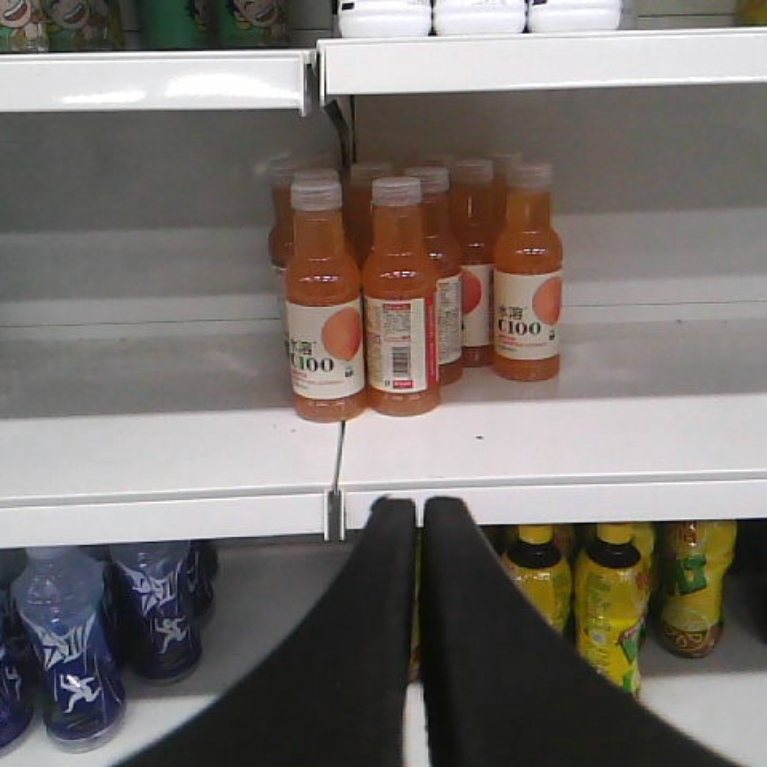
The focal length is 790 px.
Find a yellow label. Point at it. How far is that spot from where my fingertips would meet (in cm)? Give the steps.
Where the fingertips would meet: at (415, 557), depth: about 12.0 cm
Yellow label: at (609, 598), depth: about 68.5 cm
Forward = object depth - fingertip depth = 68.5 - 12.0 = 56.5 cm
Right of the fingertips: about 16.8 cm
Down from the fingertips: about 17.6 cm
Straight-line distance = sqrt(forward^2 + right^2 + down^2) = sqrt(56.5^2 + 16.8^2 + 17.6^2) = 61.5 cm
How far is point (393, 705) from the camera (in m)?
0.067
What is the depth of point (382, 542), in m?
0.099
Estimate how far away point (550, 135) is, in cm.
82.5
